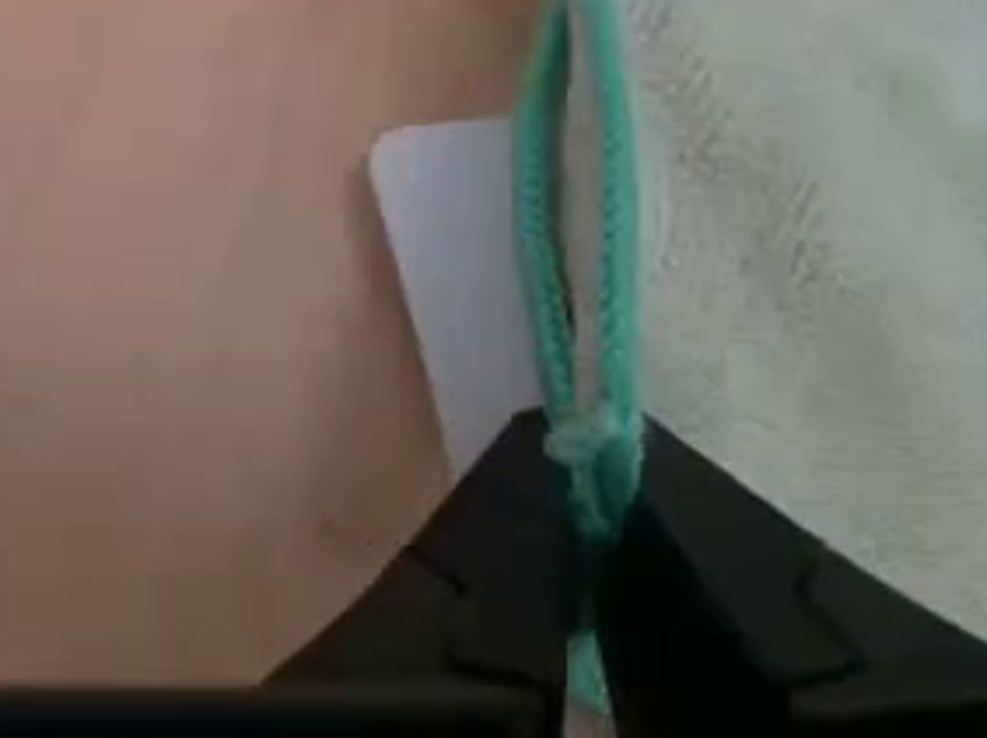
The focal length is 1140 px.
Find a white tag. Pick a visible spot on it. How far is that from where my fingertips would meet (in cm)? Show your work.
Where the fingertips would meet: at (571, 448), depth ~ 10.9 cm
White tag: at (435, 162), depth ~ 12.2 cm
Ahead = object depth - fingertip depth = 12.2 - 10.9 = 1.3 cm
Right of the fingertips ~ -1.3 cm
Down from the fingertips ~ -2.8 cm
Total distance = sqrt(ahead**2 + right**2 + down**2) = sqrt(1.3**2 + (-1.3)**2 + (-2.8)**2) = 3.3 cm
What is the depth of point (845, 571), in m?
0.072
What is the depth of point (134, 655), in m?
0.100
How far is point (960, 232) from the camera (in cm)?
14.1
